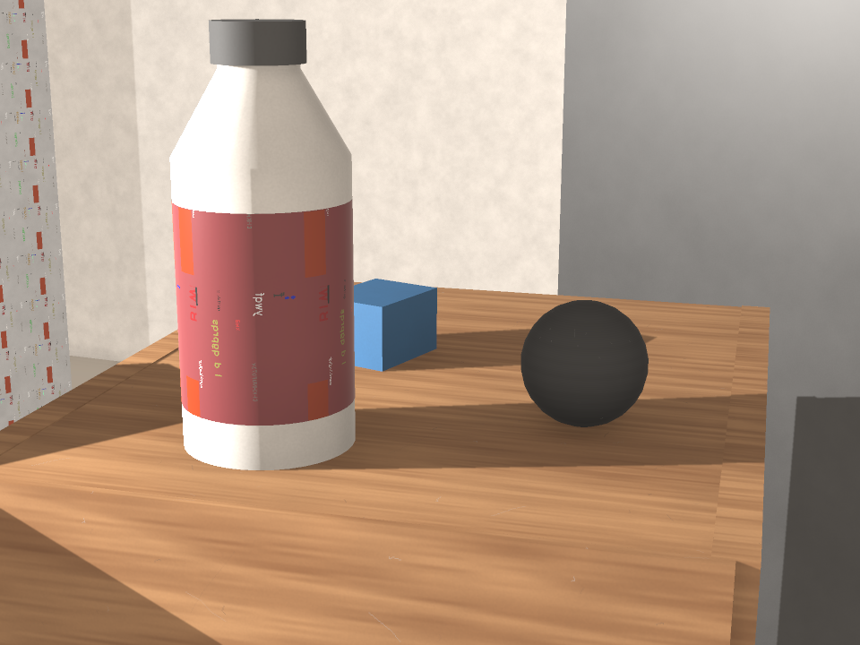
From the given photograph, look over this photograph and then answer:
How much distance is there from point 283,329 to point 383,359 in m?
0.12

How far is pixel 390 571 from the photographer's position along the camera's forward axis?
0.36 meters

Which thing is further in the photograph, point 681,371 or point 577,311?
point 681,371

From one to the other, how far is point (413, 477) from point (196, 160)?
118 mm

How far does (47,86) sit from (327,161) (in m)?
2.86

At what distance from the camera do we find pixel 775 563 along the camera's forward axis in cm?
85.6

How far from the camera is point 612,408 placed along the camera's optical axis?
42.7 centimetres

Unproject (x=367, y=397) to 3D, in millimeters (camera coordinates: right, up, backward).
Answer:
(-23, -28, -475)

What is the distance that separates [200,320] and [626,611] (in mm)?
156

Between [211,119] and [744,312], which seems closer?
[211,119]

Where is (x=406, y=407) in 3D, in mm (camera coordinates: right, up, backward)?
(-9, -31, -464)

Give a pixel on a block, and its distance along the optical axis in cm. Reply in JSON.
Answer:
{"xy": [393, 322], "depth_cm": 50.8}

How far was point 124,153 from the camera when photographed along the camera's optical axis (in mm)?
4092

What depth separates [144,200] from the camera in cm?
410.7

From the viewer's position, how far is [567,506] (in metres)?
0.38

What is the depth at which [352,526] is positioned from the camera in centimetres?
36.5

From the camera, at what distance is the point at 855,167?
76.6 centimetres
